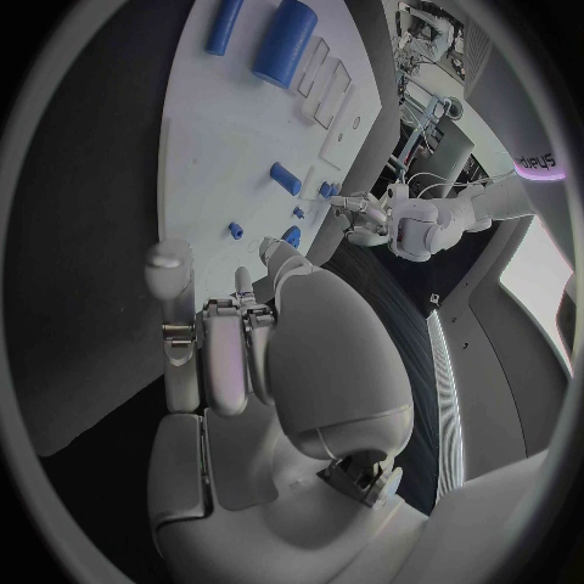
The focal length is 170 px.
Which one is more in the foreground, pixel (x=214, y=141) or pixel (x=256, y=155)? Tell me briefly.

Closer: pixel (x=214, y=141)

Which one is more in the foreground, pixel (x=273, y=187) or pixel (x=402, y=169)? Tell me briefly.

Closer: pixel (x=273, y=187)

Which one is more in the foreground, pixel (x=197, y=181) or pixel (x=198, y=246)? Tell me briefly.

Closer: pixel (x=197, y=181)

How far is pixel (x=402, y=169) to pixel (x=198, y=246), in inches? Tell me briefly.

Around 64.4 in.

